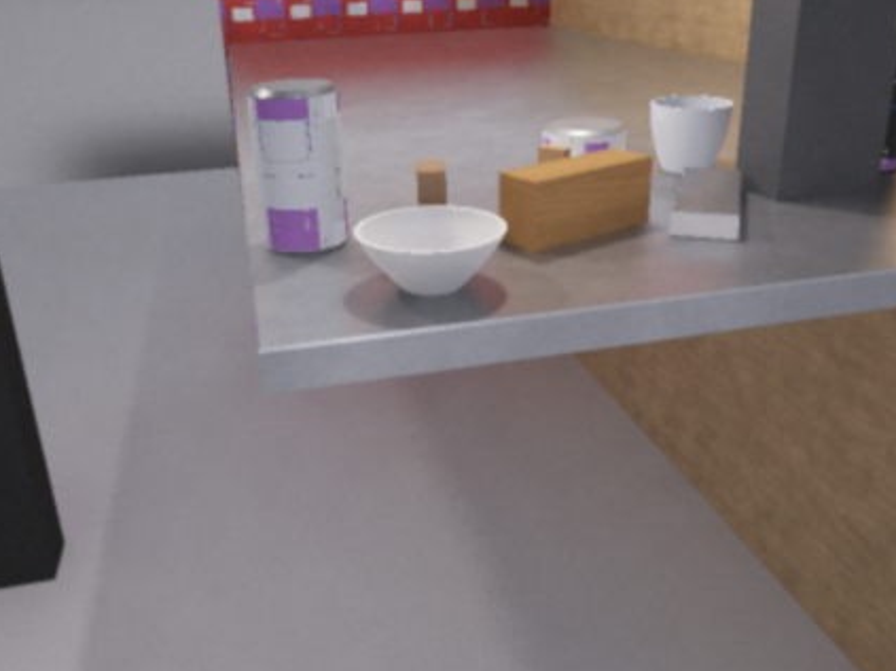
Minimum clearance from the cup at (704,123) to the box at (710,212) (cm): 4 centimetres
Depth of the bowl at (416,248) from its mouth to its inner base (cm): 3 centimetres
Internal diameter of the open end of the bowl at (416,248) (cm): 9 centimetres
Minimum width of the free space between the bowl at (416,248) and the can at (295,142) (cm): 5 centimetres
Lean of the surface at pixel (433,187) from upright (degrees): 0°
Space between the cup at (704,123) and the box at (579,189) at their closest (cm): 13 centimetres
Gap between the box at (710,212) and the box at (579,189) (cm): 2 centimetres
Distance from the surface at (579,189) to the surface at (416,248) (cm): 13 centimetres
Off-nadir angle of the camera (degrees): 65°
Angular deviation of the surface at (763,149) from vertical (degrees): 0°
